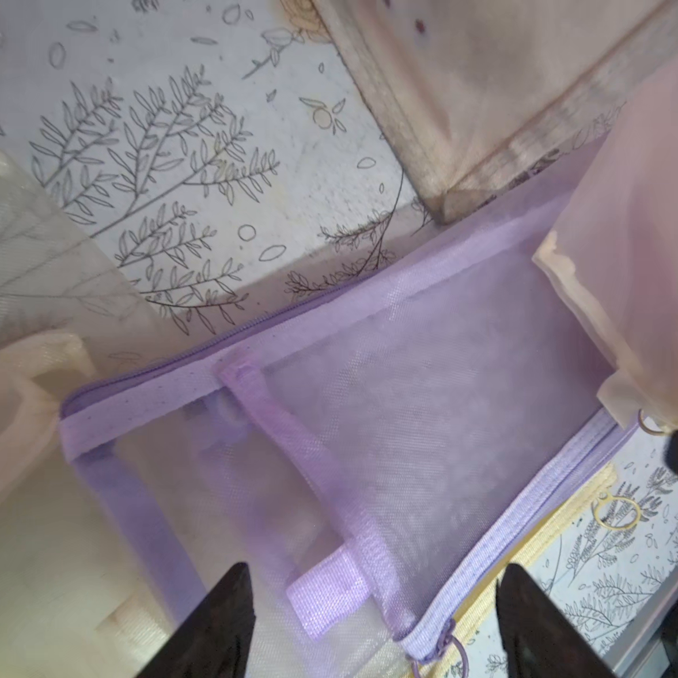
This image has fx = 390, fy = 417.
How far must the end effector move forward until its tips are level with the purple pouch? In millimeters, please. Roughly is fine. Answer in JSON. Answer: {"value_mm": 67}
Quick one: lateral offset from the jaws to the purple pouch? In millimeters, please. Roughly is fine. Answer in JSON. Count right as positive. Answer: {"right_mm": -8}
